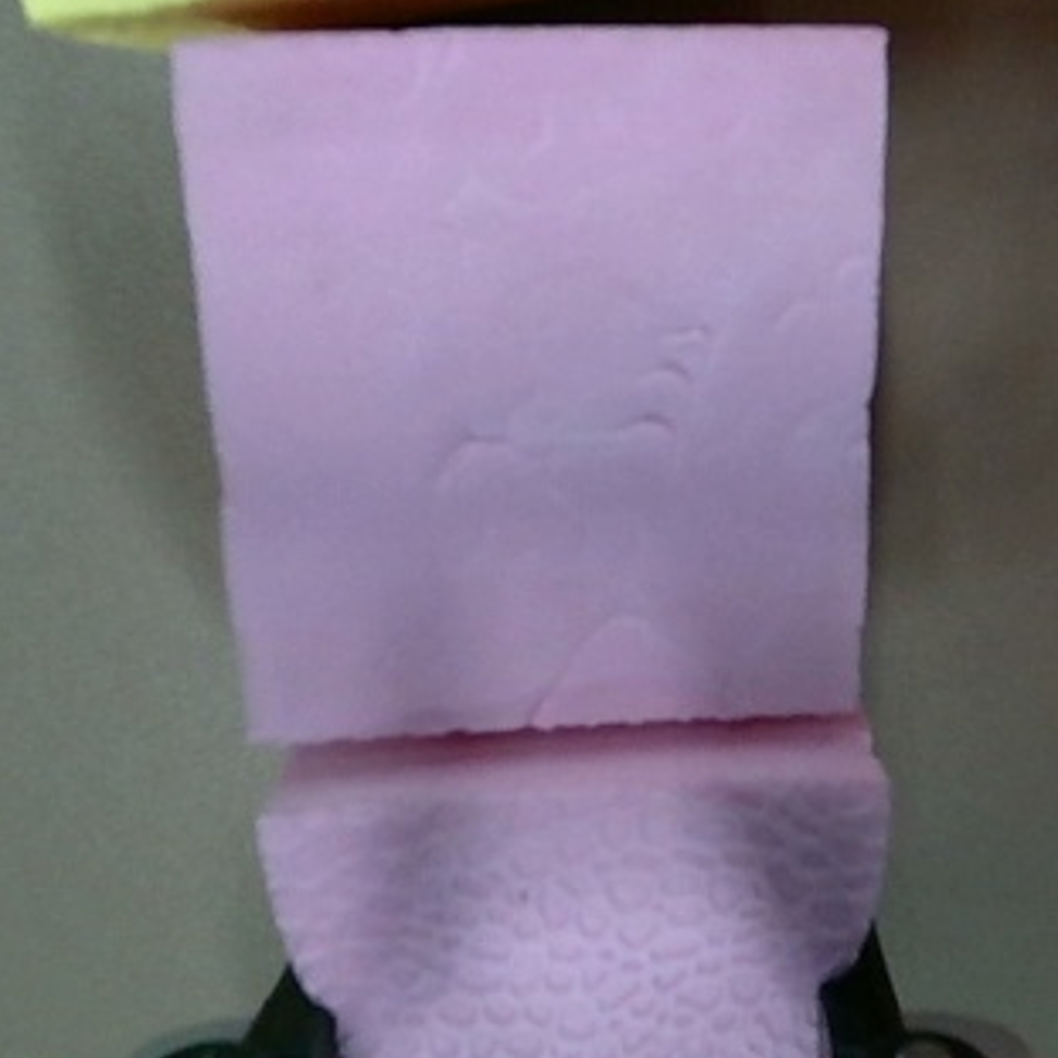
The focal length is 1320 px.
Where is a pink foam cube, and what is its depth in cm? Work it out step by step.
Location: (546, 280)
Edges: (528, 30), (556, 724)
Apparent size = sqrt((556 - 528)^2 + (724 - 30)^2) = 695 px
Physical size: about 6.2 cm
Distance from the camera = focal length * physical size / apparent size = 1320 * 6.2 / 695 = 11.8 cm
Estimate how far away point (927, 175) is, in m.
0.17
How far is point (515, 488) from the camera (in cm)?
11.6
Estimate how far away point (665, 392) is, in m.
0.12
